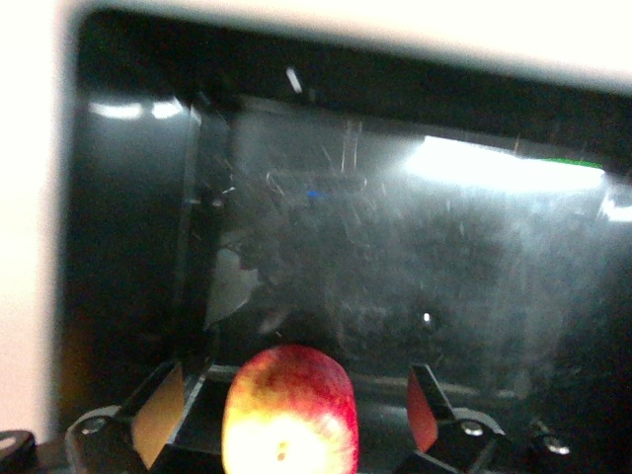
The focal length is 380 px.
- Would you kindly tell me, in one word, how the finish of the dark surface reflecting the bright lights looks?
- Glossy
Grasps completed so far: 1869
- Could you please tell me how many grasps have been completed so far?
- 1869 grasps
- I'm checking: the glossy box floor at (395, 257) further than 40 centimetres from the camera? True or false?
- false
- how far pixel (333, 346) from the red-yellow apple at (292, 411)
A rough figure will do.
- 7 centimetres
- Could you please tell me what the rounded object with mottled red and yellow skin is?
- An apple
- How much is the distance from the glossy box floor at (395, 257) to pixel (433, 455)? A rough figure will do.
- 14 centimetres
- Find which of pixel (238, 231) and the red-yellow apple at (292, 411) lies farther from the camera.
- pixel (238, 231)
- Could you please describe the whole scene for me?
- A red and yellow apple sits between the two open jaws of a gripper, near the bottom of the view. Beyond it is a dark, glossy, box-like interior with bright light reflections and scuffs on its surface. A blurry, pale surface borders the dark area along the left and top.
